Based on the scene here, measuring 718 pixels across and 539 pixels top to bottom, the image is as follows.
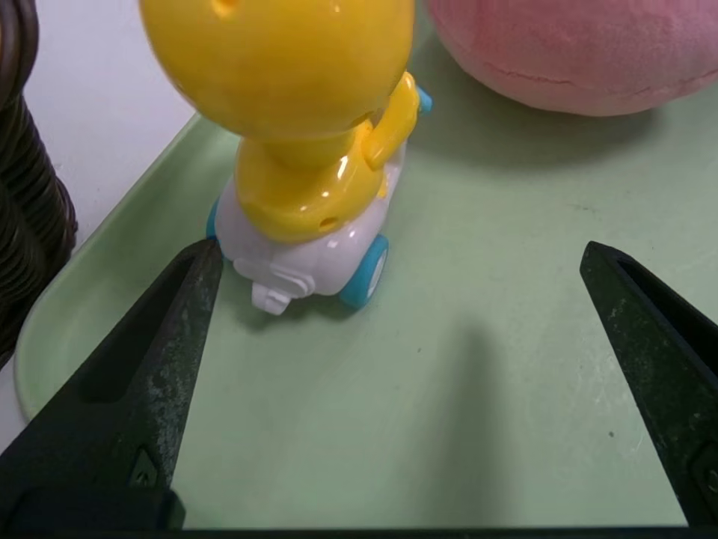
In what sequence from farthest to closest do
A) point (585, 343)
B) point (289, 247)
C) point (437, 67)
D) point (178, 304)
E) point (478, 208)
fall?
point (437, 67)
point (478, 208)
point (585, 343)
point (289, 247)
point (178, 304)

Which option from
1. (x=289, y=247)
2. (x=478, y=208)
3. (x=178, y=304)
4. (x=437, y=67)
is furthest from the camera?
(x=437, y=67)

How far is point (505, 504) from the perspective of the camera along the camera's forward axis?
0.143m

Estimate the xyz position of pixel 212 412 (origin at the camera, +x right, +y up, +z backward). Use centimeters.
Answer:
(-4.8, -4.7, -15.8)

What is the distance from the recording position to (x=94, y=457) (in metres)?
0.064

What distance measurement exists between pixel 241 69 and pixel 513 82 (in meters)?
0.108

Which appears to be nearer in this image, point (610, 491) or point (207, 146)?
point (610, 491)

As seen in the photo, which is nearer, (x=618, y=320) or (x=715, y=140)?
(x=618, y=320)

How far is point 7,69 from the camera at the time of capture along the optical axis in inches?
3.56

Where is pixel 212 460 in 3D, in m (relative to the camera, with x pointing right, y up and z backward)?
(-0.046, -0.060, -0.152)

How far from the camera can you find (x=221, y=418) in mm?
157

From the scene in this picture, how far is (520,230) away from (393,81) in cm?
10.1

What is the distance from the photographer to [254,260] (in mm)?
143

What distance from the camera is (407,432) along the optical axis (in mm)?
152

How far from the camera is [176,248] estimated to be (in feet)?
0.590

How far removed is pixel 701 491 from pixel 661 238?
0.388 ft

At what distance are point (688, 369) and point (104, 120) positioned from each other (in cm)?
22.1

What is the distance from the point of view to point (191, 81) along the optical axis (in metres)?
0.082

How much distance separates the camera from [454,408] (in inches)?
6.07

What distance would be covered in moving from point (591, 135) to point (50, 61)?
0.781 ft

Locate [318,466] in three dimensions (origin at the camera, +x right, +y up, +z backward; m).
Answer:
(-0.012, -0.061, -0.150)

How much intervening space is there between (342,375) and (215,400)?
4.2 centimetres

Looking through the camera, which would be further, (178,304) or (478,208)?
(478,208)
